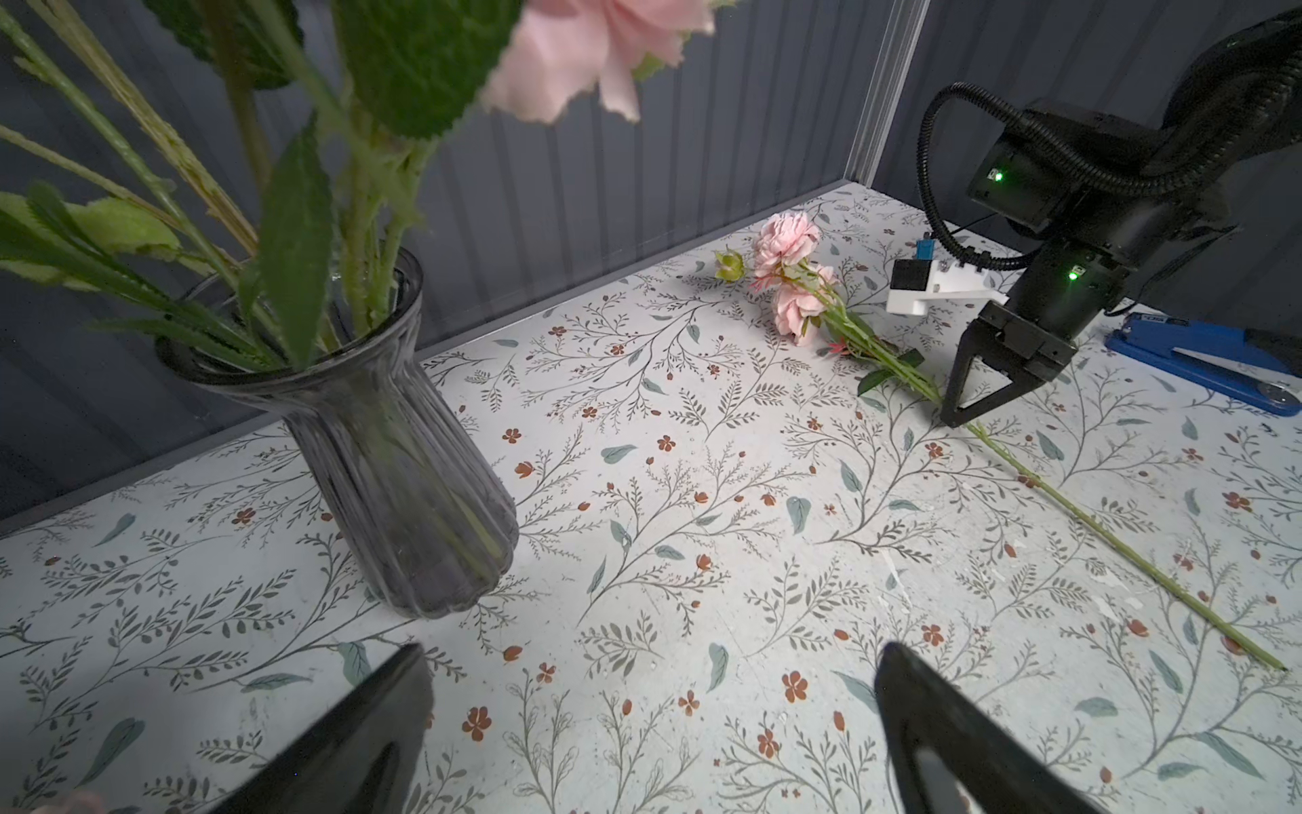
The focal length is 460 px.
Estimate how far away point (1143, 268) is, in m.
0.311
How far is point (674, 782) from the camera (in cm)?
25.9
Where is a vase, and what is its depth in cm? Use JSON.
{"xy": [454, 540], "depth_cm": 25.8}
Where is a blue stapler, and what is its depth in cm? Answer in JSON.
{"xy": [1159, 340], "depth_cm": 48.2}
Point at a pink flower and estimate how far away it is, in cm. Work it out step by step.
Pixel: (788, 235)
Opposite edges: (754, 252), (815, 226)
Size in pixels = sqrt((815 - 754)^2 + (252 - 226)^2) = 66 px
True size ≈ 6.7 cm
Depth = focal length * true size / size in pixels = 460 * 6.7 / 66 = 46.7 cm
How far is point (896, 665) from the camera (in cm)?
8.8
